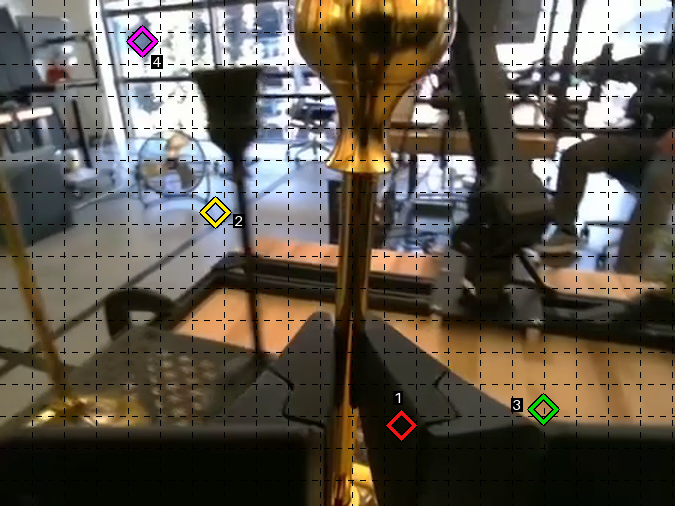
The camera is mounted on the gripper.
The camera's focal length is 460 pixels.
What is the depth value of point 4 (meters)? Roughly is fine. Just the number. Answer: 4.5
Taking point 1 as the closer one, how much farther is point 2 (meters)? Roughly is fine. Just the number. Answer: 3.5
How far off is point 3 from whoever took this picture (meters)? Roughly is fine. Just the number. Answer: 0.5
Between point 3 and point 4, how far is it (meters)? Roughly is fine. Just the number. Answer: 5.1
